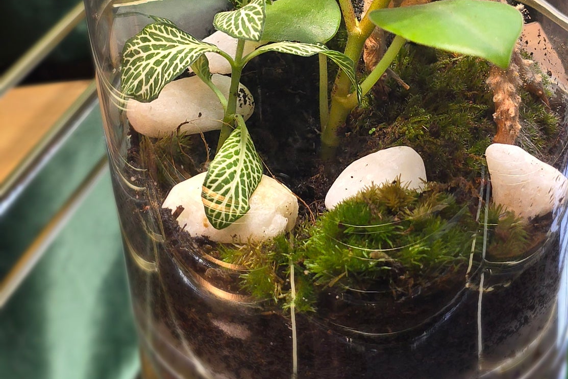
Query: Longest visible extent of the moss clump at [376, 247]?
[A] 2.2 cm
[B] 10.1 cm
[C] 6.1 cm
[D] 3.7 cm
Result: B
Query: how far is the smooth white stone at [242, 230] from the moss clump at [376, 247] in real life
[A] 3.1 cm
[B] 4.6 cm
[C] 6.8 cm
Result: B
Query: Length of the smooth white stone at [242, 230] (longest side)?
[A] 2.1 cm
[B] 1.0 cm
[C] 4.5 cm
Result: C
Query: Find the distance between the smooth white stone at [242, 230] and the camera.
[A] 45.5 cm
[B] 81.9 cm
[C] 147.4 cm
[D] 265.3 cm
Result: A
